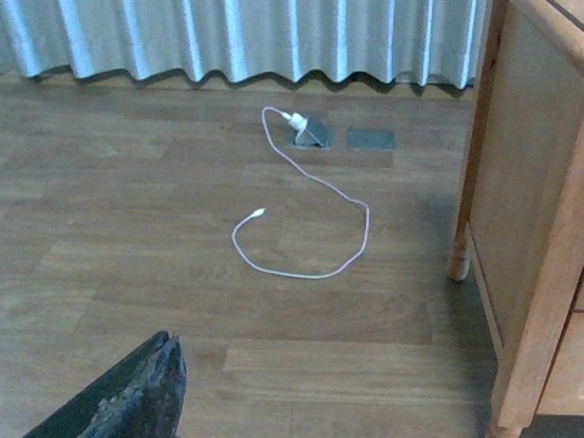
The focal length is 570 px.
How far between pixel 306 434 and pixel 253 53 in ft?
4.401

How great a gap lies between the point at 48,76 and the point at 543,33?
1773 millimetres

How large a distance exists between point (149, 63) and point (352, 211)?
3.176 ft

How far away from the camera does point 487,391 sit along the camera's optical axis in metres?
0.757

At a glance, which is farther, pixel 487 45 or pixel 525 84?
pixel 487 45

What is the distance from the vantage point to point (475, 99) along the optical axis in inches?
30.19

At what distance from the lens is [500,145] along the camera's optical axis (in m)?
0.677

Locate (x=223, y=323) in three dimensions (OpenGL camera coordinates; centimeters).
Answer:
(-10.6, -16.4, -90.7)

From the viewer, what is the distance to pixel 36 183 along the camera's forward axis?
1.324m

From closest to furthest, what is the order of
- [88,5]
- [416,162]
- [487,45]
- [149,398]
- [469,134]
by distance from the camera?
[149,398] → [487,45] → [469,134] → [416,162] → [88,5]

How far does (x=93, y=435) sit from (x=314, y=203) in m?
1.139

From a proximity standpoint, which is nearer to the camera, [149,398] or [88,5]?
[149,398]

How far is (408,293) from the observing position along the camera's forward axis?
3.102 feet

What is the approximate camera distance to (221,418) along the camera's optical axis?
0.749 m

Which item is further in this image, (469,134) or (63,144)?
(63,144)

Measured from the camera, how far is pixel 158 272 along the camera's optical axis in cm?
102.8

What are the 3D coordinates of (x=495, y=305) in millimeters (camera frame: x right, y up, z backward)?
(251, -106, -679)

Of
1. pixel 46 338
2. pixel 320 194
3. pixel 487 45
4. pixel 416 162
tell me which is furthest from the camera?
pixel 416 162

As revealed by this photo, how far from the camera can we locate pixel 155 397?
0.088 m

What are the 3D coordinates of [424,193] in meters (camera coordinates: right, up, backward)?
(0.290, 0.056, -1.234)

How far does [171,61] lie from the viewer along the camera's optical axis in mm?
1816

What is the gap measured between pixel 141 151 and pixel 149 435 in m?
1.414

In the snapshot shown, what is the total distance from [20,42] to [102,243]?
97.0 centimetres
